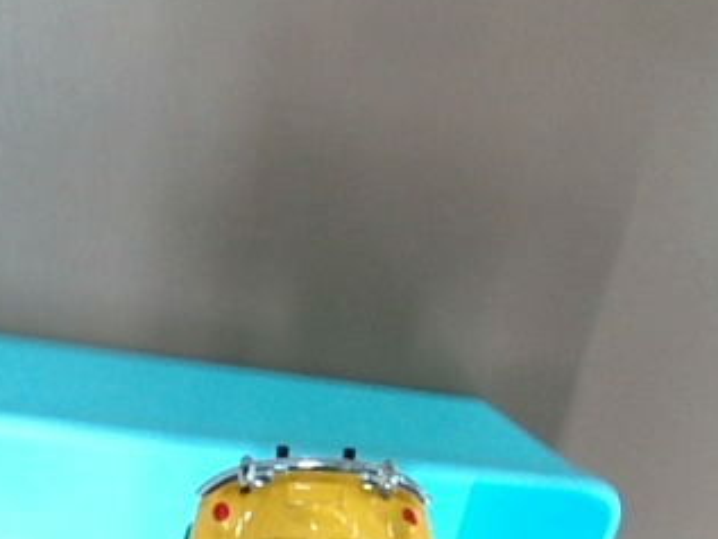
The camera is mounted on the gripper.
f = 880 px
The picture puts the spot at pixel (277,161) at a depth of 34.7 cm.
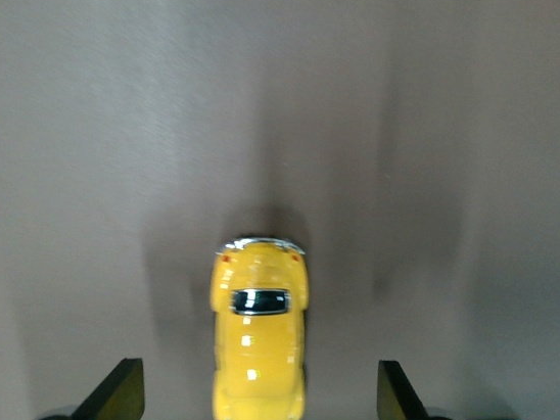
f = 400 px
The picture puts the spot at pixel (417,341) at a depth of 21.4 cm.
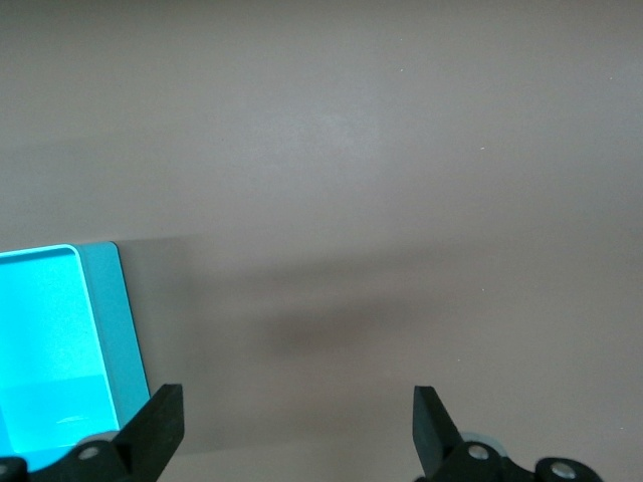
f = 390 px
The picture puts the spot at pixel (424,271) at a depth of 55.3 cm.
